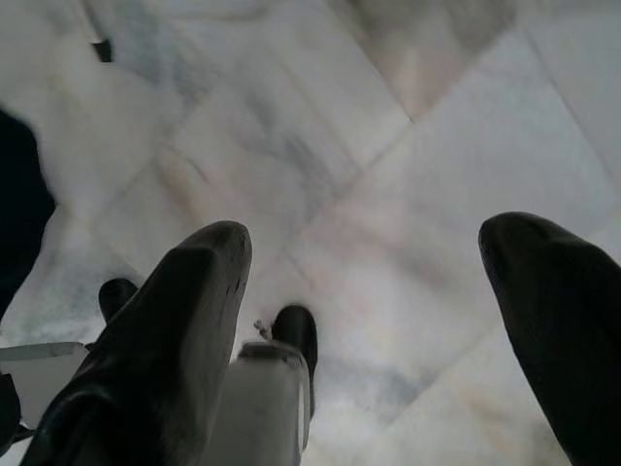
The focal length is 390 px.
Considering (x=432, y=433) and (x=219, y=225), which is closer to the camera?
(x=219, y=225)

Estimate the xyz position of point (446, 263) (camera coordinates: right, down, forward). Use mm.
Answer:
(212, 56, 604)

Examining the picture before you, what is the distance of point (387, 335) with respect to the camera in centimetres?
61.5

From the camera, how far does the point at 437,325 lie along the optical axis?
608mm

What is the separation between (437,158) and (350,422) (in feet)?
1.448

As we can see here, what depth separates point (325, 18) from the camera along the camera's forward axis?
1.988 feet

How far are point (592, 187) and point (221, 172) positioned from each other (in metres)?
0.572

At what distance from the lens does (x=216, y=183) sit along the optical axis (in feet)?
2.062

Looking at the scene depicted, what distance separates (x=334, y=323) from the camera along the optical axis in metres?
0.622

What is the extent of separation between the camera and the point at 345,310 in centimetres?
61.9

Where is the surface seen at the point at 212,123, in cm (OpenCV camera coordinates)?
(-15.5, -16.6, 62.6)

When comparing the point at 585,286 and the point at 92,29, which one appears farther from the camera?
the point at 92,29

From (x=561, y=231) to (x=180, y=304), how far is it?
76 millimetres

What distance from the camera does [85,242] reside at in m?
0.642

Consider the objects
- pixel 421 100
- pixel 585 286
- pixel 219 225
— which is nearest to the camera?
pixel 585 286

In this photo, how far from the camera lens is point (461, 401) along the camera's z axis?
0.614 meters

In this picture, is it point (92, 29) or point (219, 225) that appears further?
point (92, 29)

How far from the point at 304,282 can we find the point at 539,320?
55.8 centimetres

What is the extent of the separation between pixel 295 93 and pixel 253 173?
14.1 cm

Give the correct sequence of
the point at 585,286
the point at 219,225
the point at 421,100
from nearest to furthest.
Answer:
1. the point at 585,286
2. the point at 219,225
3. the point at 421,100

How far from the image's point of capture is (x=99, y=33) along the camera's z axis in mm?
637

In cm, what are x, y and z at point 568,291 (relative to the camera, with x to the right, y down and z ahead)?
(4.4, 1.1, 6.7)

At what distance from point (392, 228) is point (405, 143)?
0.133m
